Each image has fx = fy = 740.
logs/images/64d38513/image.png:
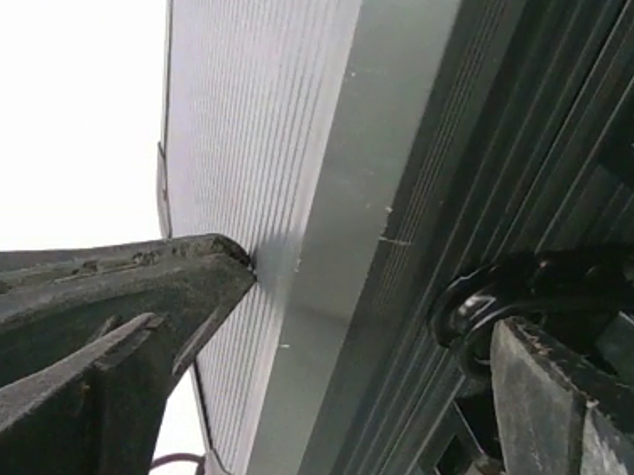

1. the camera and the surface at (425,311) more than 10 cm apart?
Yes.
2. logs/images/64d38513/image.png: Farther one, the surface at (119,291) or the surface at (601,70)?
The surface at (119,291).
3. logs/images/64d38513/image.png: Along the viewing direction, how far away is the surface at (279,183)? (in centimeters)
16.6 cm.
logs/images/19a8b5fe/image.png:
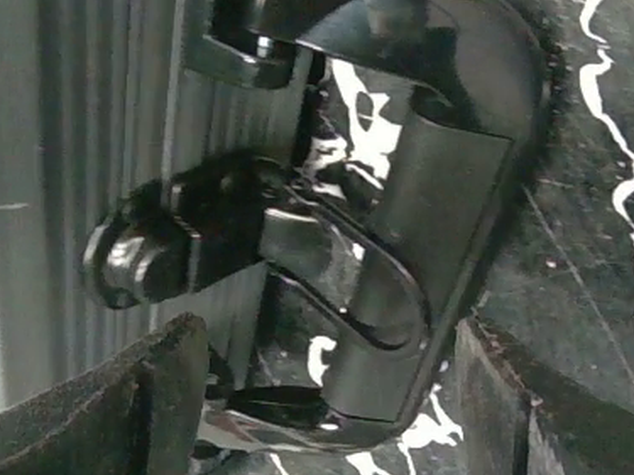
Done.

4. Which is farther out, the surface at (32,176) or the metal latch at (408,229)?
The metal latch at (408,229).
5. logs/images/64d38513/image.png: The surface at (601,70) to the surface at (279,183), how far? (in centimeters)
7.5 cm.
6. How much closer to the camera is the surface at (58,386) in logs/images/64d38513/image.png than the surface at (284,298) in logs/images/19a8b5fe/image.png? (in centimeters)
12.3 cm.
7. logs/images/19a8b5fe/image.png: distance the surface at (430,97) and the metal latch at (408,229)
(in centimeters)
3.1 cm.
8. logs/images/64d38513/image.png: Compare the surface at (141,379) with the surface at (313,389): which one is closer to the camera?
The surface at (141,379).
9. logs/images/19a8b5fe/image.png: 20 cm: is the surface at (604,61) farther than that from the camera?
No.
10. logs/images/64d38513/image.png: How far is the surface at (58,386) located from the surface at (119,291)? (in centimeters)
8.4 cm.
